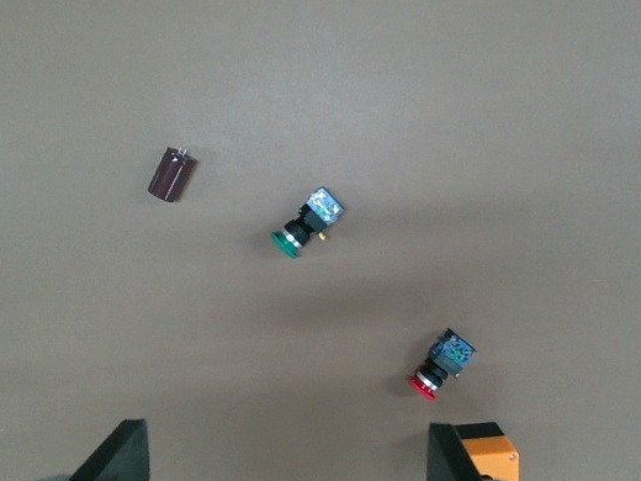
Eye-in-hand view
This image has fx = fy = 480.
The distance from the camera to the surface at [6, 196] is 522 mm.
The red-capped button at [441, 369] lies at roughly 531 mm from the camera.
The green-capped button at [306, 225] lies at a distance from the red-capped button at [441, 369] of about 223 mm.
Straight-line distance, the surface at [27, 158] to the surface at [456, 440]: 542 mm.
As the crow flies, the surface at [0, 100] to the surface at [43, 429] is 382 mm.
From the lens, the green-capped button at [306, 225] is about 503 mm away.
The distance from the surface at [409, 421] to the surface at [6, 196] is 526 mm.
